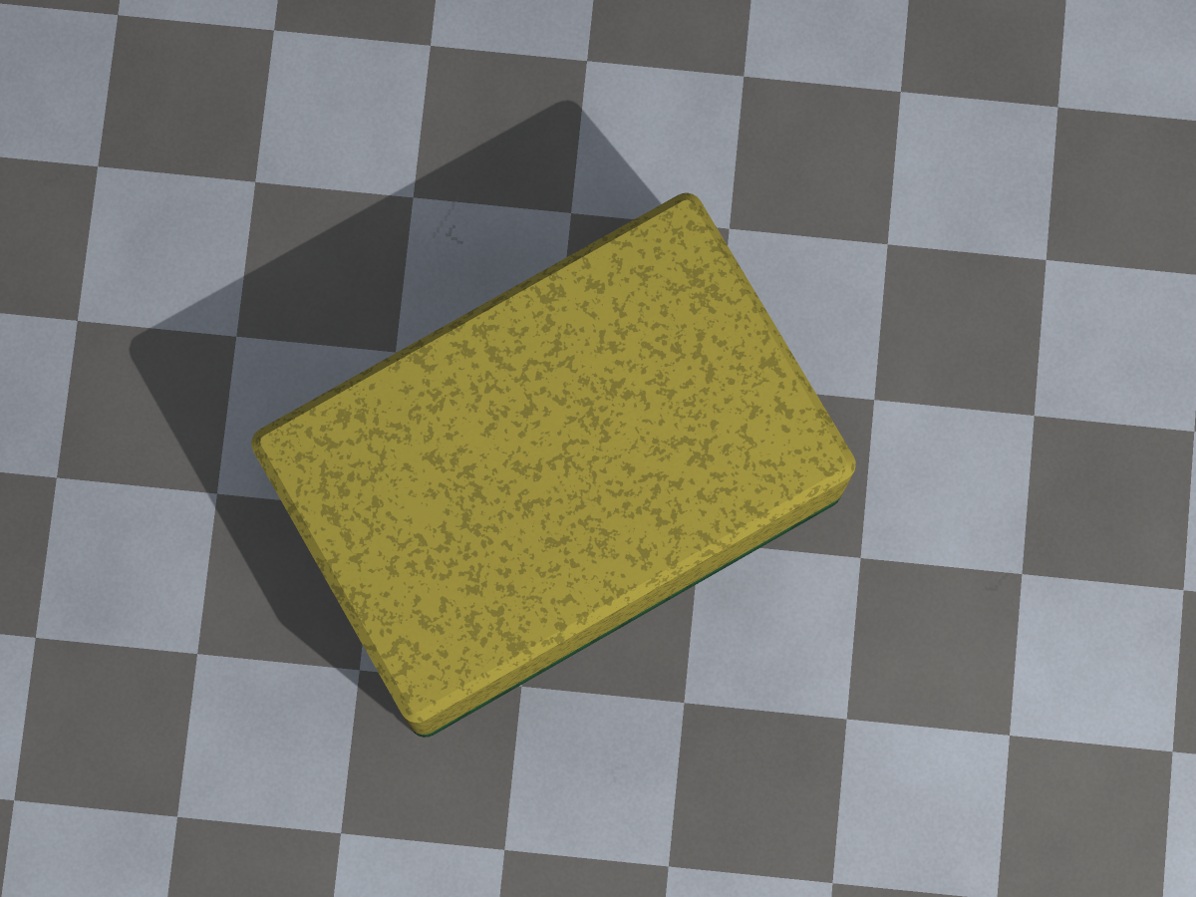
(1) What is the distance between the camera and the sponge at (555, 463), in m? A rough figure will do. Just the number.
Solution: 0.63
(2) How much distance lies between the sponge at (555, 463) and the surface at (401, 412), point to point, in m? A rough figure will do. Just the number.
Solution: 0.03
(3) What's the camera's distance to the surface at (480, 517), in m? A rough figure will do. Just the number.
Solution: 0.62
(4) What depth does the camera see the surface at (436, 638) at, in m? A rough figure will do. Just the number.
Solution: 0.62
